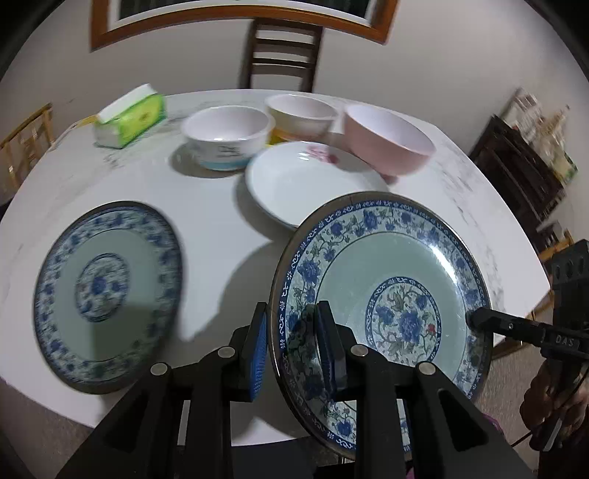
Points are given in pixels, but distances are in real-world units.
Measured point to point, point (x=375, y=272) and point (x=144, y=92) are 48.3 centimeters apart.
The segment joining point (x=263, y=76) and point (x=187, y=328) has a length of 114.7 centimeters.
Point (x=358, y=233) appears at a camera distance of 15.5 centimeters.
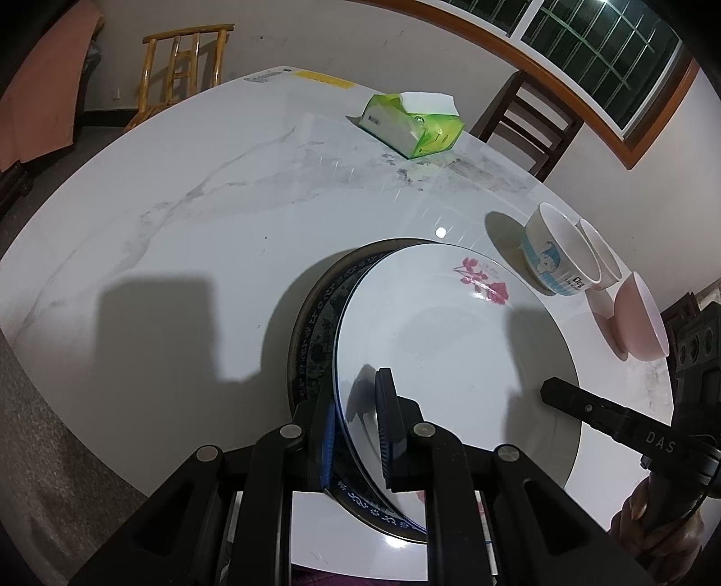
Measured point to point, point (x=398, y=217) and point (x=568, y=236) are 24.0 centimeters apart.
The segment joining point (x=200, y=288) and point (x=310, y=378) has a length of 9.9 centimeters.
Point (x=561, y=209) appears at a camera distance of 47.5 centimeters.
